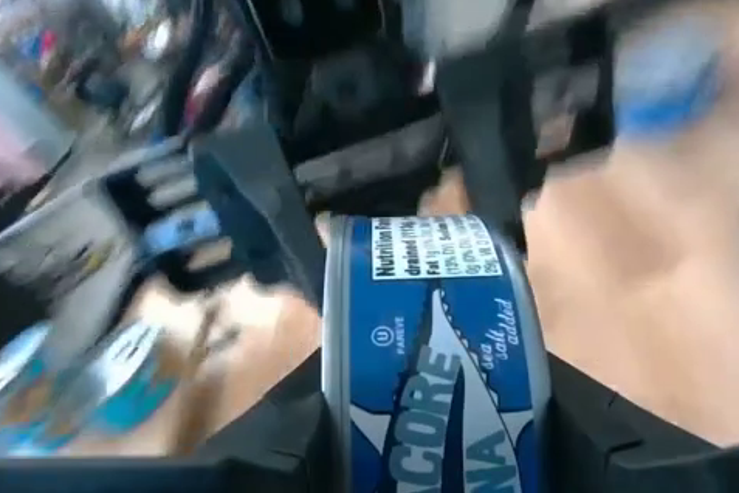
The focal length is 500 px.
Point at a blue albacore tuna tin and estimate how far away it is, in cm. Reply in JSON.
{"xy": [436, 366], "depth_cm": 7.7}
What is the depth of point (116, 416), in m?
0.359
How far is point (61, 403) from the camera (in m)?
0.375
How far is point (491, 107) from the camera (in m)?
0.148
